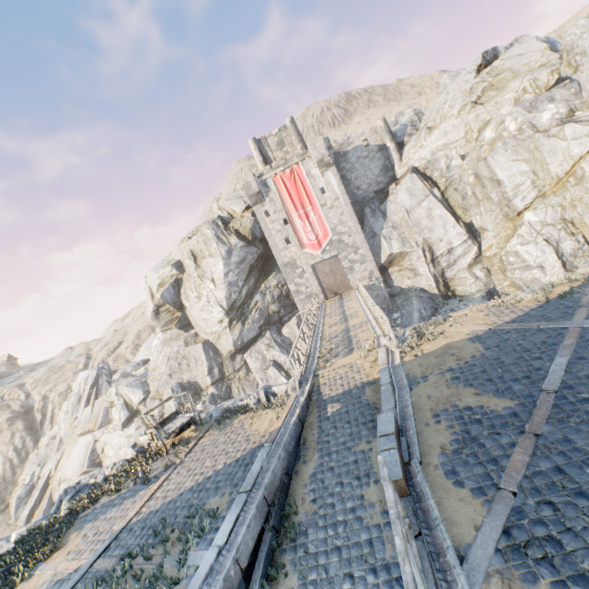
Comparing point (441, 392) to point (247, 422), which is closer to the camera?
point (441, 392)

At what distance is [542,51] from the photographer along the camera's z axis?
22.5 metres

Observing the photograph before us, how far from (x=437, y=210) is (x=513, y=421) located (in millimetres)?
24167

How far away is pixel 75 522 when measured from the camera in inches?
382

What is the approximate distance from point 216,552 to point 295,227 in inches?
1050

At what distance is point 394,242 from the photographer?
28.7 metres

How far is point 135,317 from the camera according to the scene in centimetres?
7375

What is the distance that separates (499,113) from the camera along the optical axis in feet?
72.7

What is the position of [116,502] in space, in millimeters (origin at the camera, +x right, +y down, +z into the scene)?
(-5910, 6918, 9773)

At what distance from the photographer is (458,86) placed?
1073 inches

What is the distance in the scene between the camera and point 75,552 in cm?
815

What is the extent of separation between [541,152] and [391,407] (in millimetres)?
21763

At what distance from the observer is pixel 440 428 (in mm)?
6773

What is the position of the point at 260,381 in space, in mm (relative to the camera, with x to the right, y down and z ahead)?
(-3438, 8901, 30141)

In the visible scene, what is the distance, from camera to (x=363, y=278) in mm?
29734

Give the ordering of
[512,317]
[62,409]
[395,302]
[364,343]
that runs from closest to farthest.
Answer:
[512,317] < [364,343] < [395,302] < [62,409]

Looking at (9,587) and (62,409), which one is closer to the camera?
(9,587)

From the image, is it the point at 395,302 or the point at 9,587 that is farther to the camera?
the point at 395,302

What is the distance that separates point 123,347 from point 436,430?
59411 millimetres

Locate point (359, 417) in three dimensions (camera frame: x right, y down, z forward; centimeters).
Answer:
(209, 396, 948)

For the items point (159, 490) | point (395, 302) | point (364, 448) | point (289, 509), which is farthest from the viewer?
point (395, 302)

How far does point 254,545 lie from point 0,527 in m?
39.8

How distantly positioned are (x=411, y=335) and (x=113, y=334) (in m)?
72.6
